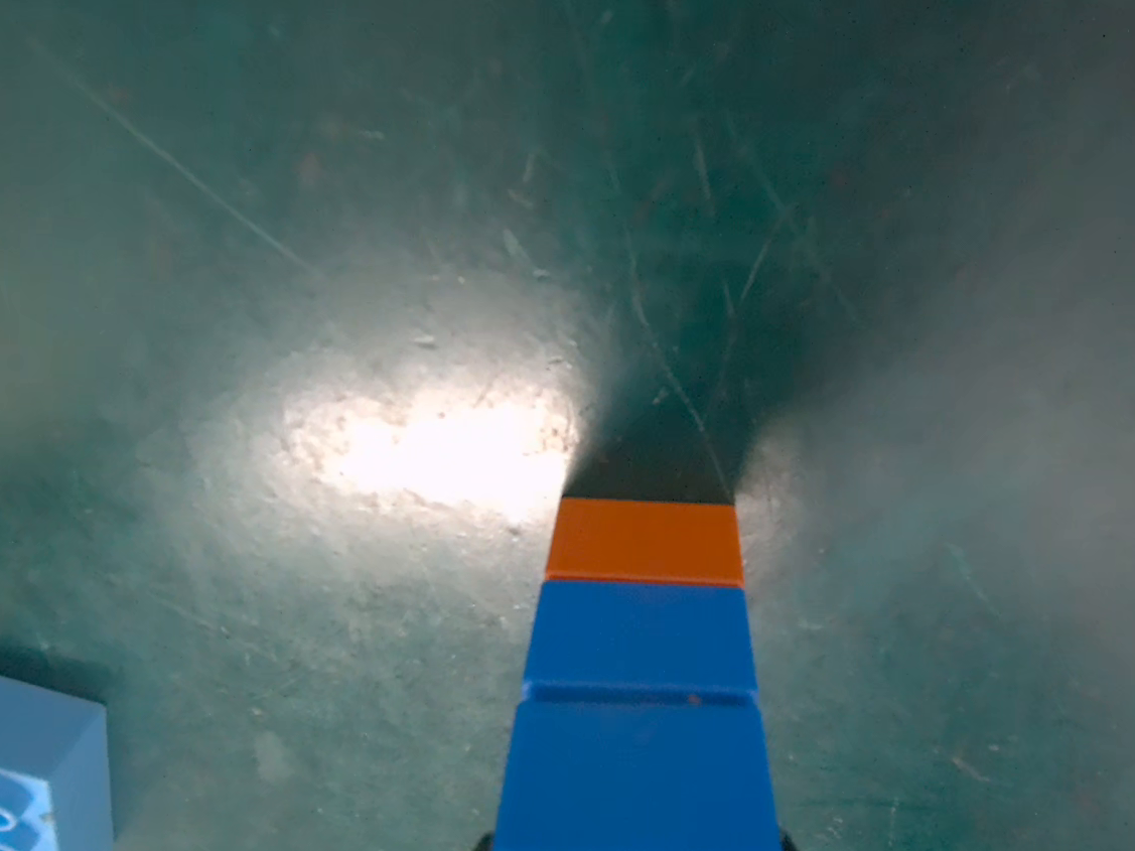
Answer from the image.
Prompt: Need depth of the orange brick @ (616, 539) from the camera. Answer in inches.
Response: Estimated at 4.4 in.

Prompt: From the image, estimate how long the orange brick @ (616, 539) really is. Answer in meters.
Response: That's around 0.031 m.

